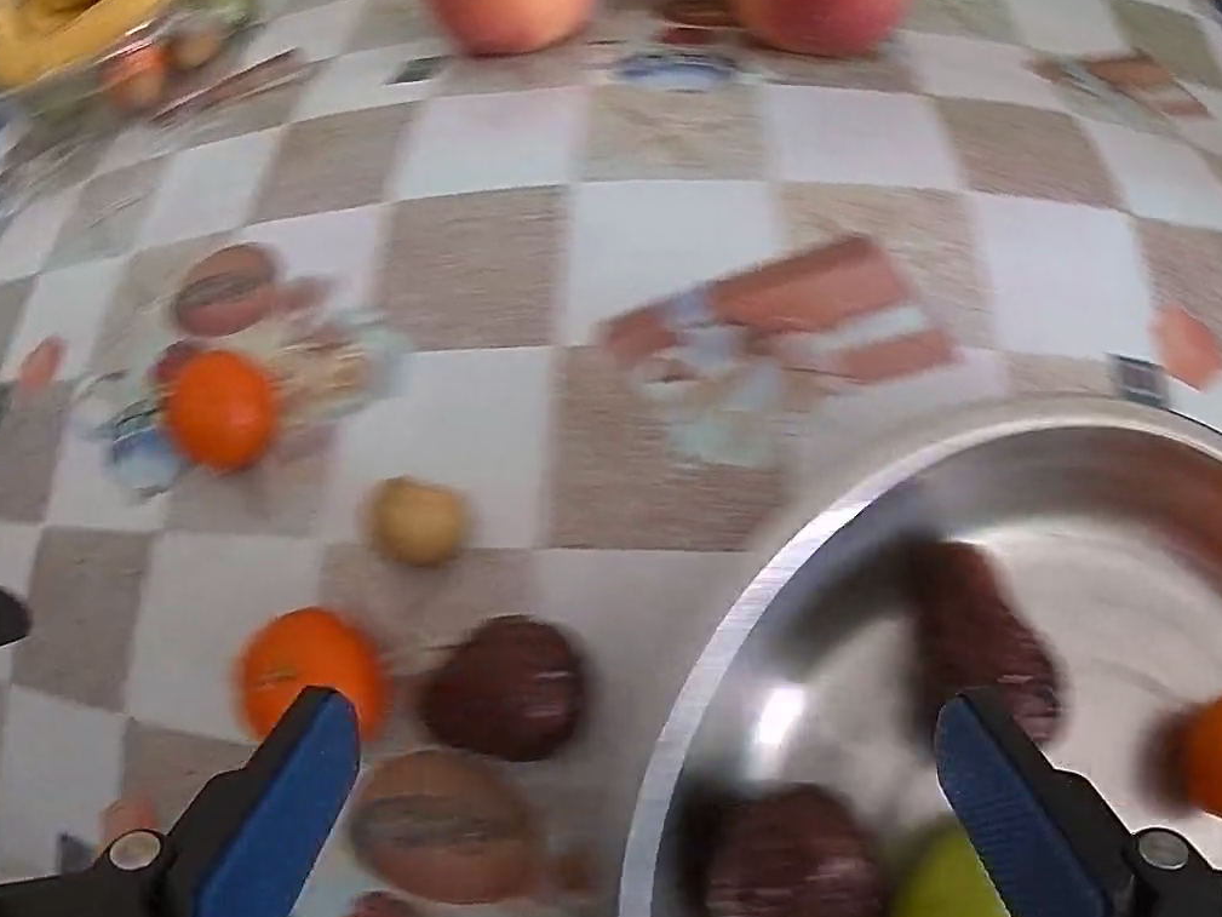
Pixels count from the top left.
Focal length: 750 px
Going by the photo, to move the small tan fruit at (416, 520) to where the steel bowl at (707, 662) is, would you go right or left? Right.
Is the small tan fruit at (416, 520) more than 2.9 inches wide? No.
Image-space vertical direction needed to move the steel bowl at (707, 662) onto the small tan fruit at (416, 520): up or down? Up.
